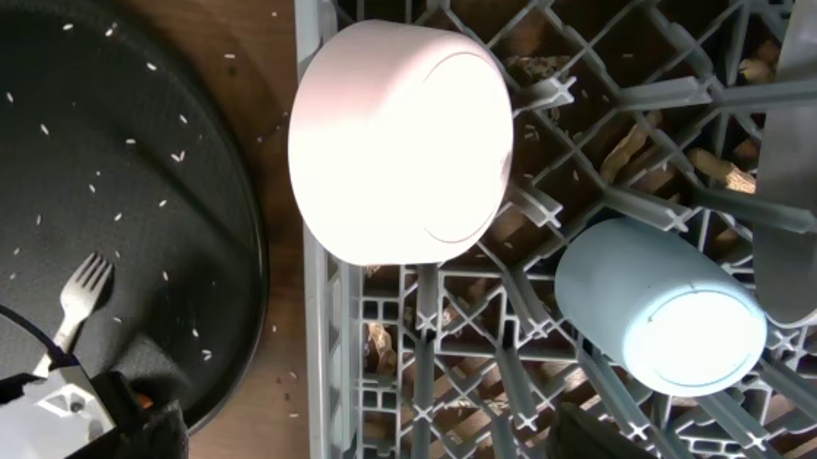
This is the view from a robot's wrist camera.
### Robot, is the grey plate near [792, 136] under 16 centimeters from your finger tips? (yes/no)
No

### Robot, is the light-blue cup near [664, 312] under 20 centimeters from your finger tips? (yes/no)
Yes

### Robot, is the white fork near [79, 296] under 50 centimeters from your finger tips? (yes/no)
Yes

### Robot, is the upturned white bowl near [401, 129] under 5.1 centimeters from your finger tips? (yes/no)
No

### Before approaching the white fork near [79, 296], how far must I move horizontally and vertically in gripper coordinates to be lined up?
21.2 centimeters left, then 10.6 centimeters down

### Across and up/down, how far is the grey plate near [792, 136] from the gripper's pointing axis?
20.5 centimeters right, then 2.8 centimeters up

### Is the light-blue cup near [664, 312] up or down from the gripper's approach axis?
Down

